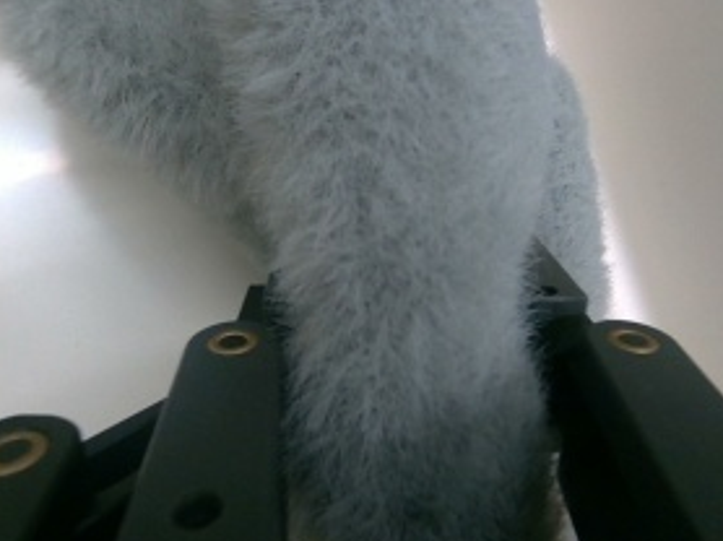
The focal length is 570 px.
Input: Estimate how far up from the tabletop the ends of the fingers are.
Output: The tips are 5.2 centimetres up.
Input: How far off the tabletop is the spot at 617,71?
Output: Its height is 0.0 centimetres.
